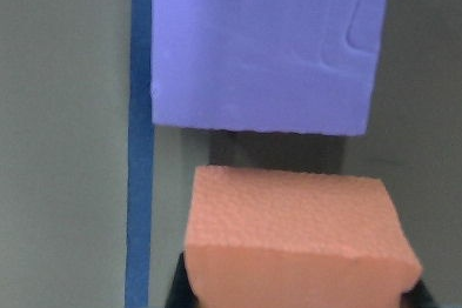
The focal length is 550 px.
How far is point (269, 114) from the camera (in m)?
0.150
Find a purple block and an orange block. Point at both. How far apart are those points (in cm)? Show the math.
Purple block: at (268, 9), depth ~ 14.3 cm
Orange block: at (299, 276), depth ~ 13.5 cm
Offset across the image ~ 6.8 cm
Depth offset = 14.3 - 13.5 = 0.8 cm
Straight-line distance = sqrt(offset across the image**2 + depth offset**2) = sqrt(6.8**2 + 0.8**2) = 6.8 cm
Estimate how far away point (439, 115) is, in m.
0.211
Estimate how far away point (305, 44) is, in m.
0.145
